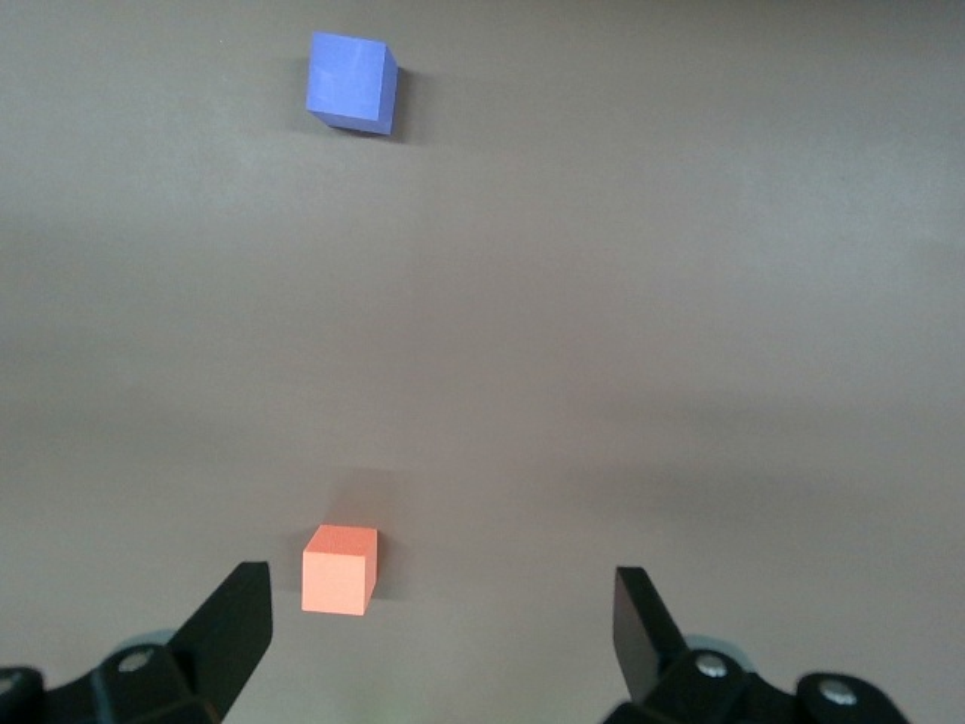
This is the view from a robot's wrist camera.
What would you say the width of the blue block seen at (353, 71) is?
It measures about 7.2 cm.
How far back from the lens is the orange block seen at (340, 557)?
Approximately 55.3 cm.
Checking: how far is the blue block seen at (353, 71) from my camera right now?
That's 46.4 cm.
